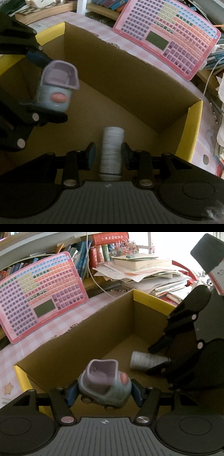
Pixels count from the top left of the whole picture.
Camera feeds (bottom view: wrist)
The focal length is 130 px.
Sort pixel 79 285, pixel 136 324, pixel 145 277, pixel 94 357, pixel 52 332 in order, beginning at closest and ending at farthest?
pixel 94 357 → pixel 136 324 → pixel 52 332 → pixel 145 277 → pixel 79 285

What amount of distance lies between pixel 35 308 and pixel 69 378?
0.924 ft

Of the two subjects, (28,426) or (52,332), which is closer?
(28,426)

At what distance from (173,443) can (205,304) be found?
0.143 metres

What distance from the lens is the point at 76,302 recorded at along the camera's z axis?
427 millimetres

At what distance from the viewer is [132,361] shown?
9.04 inches

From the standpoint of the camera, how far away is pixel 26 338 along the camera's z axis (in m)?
0.349

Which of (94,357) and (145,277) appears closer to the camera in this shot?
(94,357)

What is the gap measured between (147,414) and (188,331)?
134 mm

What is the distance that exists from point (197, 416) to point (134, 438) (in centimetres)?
3.9

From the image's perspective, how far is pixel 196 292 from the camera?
0.133 m

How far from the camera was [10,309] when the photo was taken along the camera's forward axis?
0.303 meters

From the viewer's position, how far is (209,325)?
0.106m

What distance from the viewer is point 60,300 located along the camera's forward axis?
15.53 inches

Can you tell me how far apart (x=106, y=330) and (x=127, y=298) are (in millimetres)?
77

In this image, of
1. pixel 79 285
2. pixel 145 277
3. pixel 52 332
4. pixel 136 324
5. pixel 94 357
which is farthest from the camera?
pixel 79 285

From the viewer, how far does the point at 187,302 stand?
0.147 m

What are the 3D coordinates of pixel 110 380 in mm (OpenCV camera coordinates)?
(-2, 34, 118)

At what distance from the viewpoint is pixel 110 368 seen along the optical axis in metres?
0.133

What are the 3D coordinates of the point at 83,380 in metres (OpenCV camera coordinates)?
(-0.028, 0.036, 0.121)

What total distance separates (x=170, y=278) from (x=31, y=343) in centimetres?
52.8

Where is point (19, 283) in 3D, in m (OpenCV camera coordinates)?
(-0.292, -0.201, 0.300)
